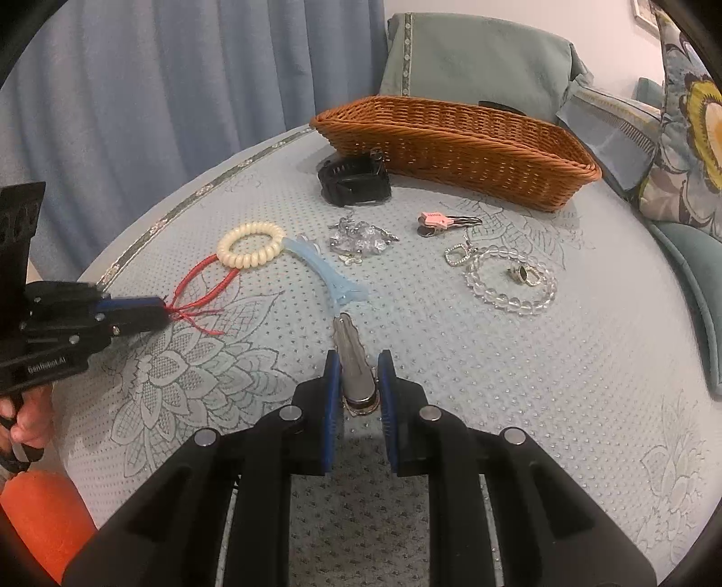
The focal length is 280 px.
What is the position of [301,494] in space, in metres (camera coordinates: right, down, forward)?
(-0.024, 0.083, 0.091)

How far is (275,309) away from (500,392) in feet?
0.421

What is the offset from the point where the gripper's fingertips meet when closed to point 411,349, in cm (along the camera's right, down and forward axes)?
(2.4, -0.9, 0.3)

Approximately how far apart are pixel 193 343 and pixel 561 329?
0.218 metres

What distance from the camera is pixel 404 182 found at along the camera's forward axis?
0.256 meters

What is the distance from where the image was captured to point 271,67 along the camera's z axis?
1.679 feet

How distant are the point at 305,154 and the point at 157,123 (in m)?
0.338

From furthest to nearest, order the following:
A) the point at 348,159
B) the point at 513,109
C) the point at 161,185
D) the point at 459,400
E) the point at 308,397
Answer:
the point at 513,109
the point at 161,185
the point at 348,159
the point at 459,400
the point at 308,397

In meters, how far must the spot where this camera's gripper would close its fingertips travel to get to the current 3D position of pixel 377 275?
0.062

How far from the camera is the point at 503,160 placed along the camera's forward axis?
18.5 centimetres

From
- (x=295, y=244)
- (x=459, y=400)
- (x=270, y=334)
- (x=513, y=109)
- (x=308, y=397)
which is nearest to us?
(x=308, y=397)

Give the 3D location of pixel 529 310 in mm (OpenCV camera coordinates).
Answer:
(98, 10, 139)

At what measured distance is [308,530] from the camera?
0.262 ft

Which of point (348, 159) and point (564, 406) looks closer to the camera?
point (564, 406)

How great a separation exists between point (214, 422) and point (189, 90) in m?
0.616

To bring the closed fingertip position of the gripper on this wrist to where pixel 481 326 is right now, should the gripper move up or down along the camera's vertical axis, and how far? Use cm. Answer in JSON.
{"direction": "up", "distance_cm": 1.9}

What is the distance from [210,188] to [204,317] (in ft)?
0.794

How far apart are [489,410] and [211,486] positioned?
11.1cm

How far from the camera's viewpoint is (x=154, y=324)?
0.145 metres

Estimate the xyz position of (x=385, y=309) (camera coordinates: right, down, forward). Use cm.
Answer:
(1.4, 0.9, 15.0)

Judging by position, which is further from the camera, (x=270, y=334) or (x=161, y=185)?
(x=161, y=185)

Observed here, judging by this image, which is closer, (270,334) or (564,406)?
(564,406)

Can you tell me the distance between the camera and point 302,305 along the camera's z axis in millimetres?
158

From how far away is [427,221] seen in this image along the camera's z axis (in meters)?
0.183

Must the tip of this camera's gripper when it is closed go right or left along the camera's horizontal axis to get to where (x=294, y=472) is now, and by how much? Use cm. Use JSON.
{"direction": "left", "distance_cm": 2.0}

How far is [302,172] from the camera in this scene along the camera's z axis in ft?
0.970

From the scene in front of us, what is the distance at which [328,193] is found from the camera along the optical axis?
0.231m
